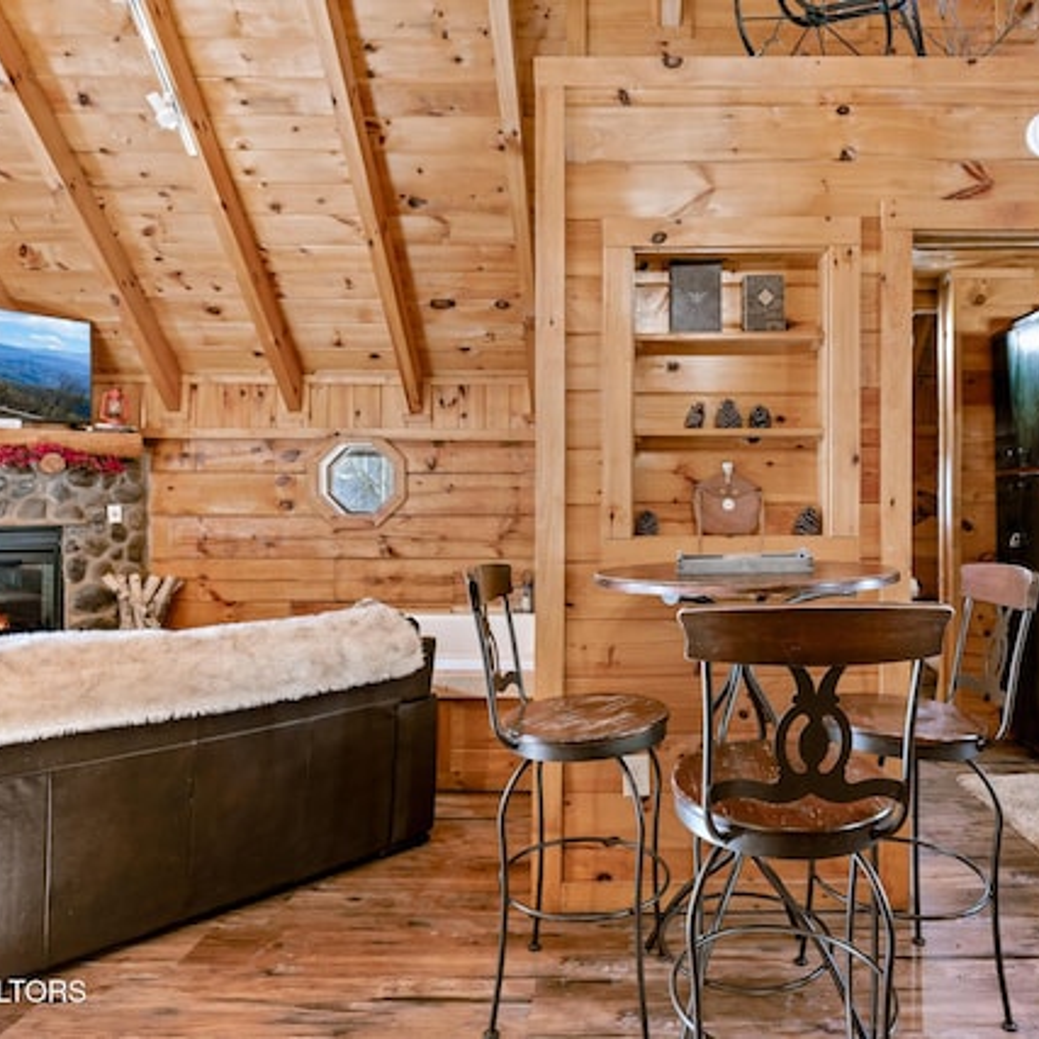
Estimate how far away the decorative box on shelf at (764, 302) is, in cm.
258.6
